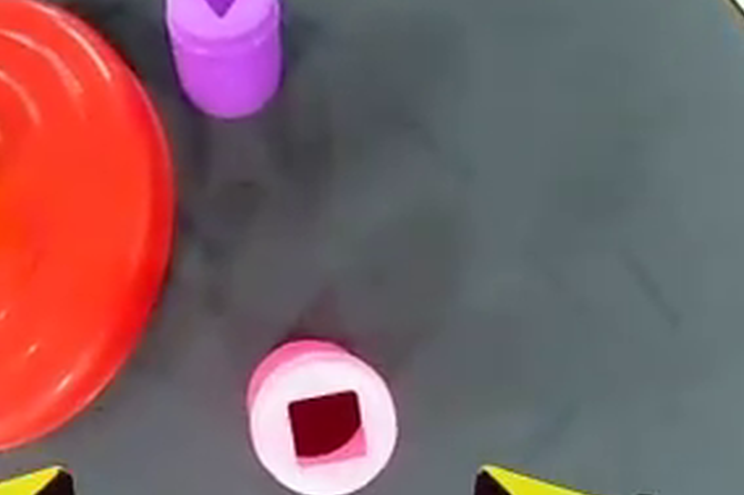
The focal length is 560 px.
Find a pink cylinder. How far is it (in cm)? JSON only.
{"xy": [320, 412], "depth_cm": 13.1}
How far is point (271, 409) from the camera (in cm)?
12.8
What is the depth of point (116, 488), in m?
0.17
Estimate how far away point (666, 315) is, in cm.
18.9
